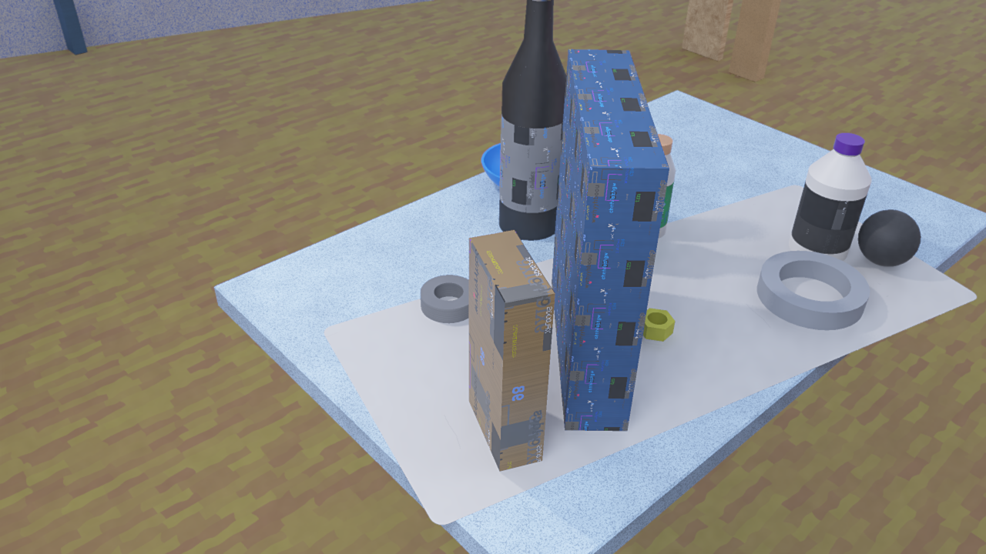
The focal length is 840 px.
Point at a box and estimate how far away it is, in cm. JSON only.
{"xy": [605, 236], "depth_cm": 64.4}
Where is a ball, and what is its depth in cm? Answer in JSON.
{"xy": [889, 238], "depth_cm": 94.8}
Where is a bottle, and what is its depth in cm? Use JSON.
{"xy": [832, 200], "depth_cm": 94.3}
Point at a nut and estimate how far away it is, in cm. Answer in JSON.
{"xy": [658, 325], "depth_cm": 86.9}
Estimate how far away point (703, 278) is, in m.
0.966
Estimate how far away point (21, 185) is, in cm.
273.0
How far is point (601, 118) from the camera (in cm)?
67.2
